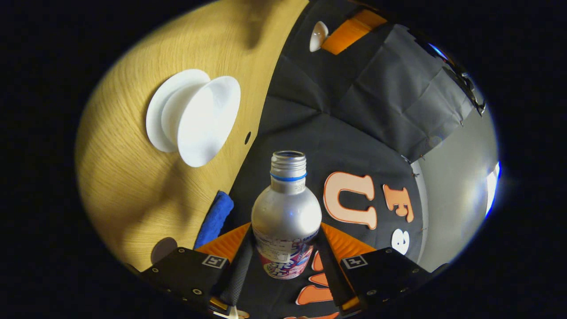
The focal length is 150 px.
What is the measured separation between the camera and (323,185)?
0.577 metres

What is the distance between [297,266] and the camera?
0.112 meters

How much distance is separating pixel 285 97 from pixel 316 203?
29.91 inches

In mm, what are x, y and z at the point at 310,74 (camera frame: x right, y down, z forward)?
(136, -544, 617)

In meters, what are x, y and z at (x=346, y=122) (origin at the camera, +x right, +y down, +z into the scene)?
(0.392, -0.299, 0.822)

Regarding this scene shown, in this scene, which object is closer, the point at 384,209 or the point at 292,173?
the point at 292,173

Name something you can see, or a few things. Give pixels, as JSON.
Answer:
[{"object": "teacup", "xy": [204, 119]}, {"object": "silver water bottle", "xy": [286, 217]}, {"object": "coaster", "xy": [163, 249]}]

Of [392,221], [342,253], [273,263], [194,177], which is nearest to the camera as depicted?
[342,253]

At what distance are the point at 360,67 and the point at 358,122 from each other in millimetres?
442

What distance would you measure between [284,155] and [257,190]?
465 mm

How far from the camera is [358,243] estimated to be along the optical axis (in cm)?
8.7

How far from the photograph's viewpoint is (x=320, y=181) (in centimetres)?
58.9

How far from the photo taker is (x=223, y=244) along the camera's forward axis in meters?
0.090

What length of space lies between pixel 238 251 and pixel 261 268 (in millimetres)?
422

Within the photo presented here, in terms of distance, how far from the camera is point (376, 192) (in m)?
0.649

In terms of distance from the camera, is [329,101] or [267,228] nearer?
[267,228]

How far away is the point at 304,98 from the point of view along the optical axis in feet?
2.340

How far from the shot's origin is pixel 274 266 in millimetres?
110
